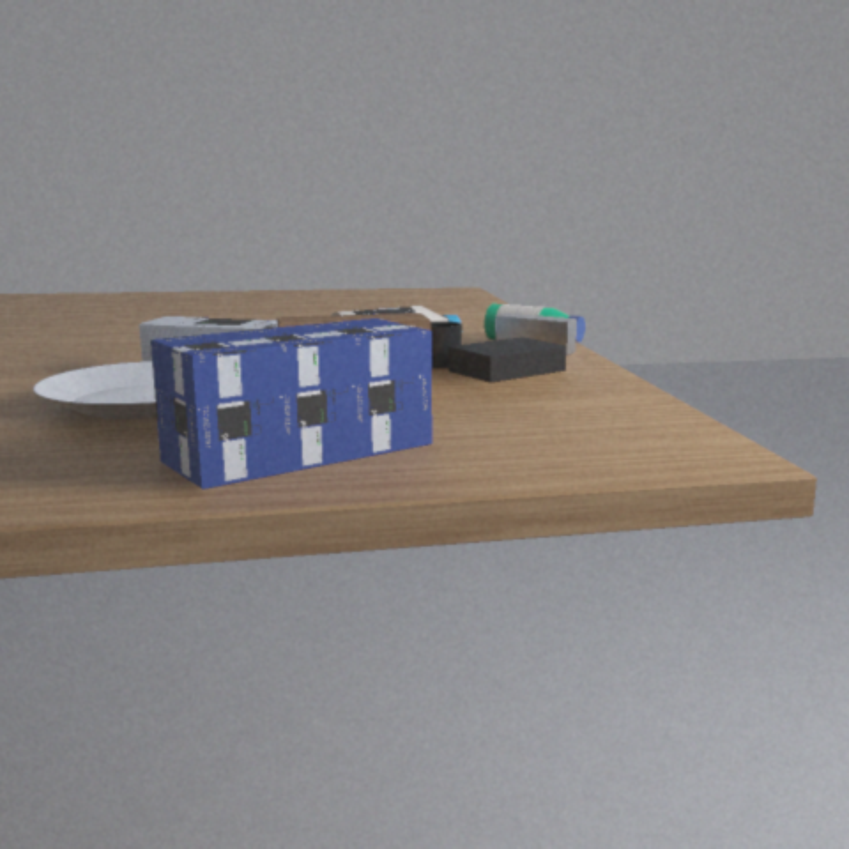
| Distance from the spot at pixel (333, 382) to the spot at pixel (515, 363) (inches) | 12 |
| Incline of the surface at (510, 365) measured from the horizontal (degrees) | 90 |
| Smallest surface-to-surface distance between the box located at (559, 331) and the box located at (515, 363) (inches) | 2 |
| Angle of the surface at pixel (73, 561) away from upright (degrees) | 1 |
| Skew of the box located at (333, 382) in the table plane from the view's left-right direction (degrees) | 34 |
